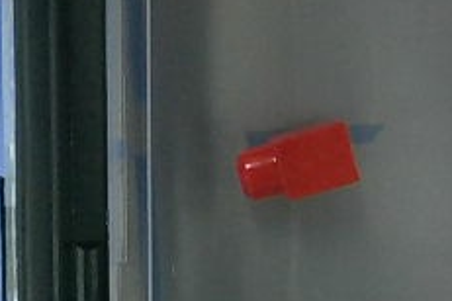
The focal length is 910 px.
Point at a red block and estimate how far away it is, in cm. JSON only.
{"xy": [310, 161], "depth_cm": 44.8}
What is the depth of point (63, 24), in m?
0.316
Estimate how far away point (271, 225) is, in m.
0.487
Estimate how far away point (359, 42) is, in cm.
47.9
